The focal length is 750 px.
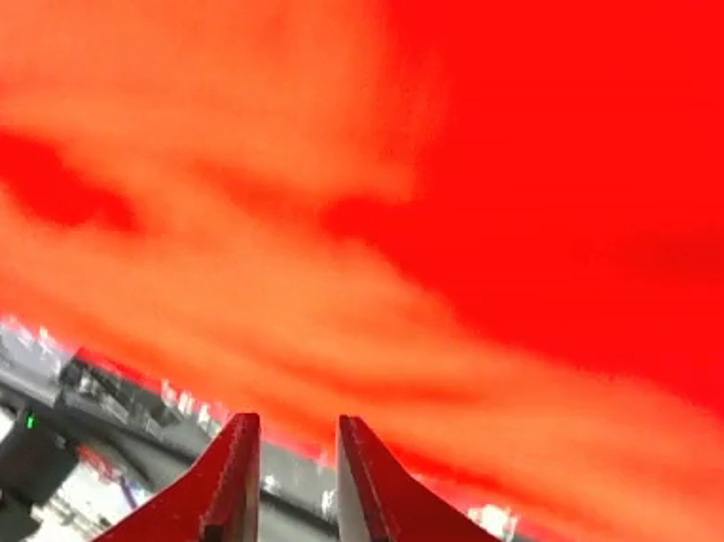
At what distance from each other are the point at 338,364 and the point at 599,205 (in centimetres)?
10.5

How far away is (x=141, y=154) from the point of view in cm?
19.2

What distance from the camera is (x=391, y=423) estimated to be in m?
0.222

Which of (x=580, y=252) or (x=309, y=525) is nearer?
(x=580, y=252)

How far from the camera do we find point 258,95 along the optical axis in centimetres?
15.2

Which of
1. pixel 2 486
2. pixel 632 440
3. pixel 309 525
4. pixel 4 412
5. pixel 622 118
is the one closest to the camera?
pixel 622 118

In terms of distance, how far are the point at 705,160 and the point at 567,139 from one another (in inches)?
0.81

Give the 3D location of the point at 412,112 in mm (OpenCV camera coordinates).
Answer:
(9, -28, 135)

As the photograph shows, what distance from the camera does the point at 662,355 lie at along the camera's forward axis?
14.8cm

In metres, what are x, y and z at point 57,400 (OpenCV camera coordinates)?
(-0.232, 0.099, 0.544)

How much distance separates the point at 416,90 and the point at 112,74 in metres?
0.080

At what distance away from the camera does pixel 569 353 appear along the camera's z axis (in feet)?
0.531

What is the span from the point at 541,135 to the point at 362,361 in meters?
0.099

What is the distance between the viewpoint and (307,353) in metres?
0.221

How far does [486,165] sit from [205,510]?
0.078 metres

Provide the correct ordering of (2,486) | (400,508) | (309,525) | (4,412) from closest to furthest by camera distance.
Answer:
1. (400,508)
2. (309,525)
3. (2,486)
4. (4,412)

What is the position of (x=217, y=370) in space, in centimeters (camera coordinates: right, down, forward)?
(-5.4, 3.7, 26.9)

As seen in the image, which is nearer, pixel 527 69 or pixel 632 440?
pixel 527 69

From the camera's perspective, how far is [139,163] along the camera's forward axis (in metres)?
0.195

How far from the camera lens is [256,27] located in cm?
13.7

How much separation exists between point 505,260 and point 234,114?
6.5 centimetres

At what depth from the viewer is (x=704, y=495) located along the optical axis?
0.569ft
